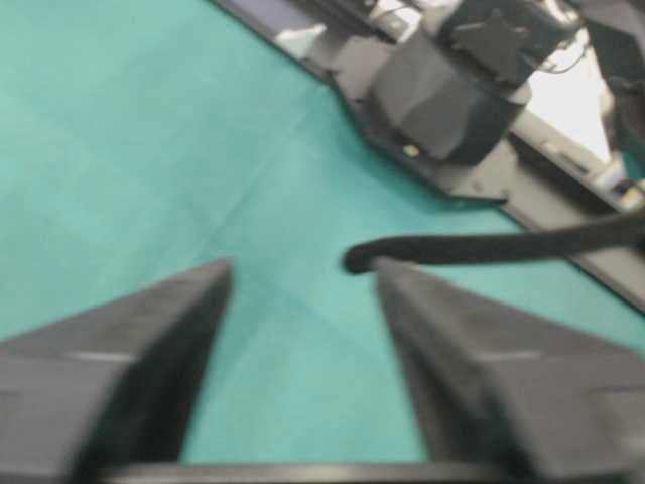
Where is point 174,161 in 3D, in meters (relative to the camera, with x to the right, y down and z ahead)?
(-0.092, -0.056, 0.416)

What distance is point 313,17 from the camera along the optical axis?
667 millimetres

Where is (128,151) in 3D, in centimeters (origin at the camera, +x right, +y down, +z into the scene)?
(-11.6, -6.0, 39.9)

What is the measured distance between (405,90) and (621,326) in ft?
0.944

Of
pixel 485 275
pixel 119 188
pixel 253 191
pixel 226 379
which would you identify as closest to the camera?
pixel 226 379

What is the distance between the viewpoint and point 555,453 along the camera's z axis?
0.257ft

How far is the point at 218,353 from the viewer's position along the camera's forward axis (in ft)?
1.115

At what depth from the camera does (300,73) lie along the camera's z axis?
570 mm

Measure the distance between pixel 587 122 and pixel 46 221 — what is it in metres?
0.982

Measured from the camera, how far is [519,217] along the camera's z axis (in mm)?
606

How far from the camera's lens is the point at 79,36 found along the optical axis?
0.444 m

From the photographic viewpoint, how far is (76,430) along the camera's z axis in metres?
0.077

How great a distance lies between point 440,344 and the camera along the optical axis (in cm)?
11.3

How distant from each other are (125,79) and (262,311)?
192mm

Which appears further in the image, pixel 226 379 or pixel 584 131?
pixel 584 131

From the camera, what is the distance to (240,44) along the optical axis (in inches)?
21.57

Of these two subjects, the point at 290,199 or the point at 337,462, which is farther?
the point at 290,199

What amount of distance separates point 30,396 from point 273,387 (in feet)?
0.895

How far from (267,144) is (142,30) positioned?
0.420ft

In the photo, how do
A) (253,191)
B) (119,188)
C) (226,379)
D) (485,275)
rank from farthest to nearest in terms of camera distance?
(485,275) > (253,191) > (119,188) > (226,379)

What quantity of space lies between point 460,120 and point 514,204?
0.433 ft

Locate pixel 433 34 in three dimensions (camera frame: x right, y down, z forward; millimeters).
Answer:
(94, -176, 534)

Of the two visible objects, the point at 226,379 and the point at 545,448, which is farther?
the point at 226,379
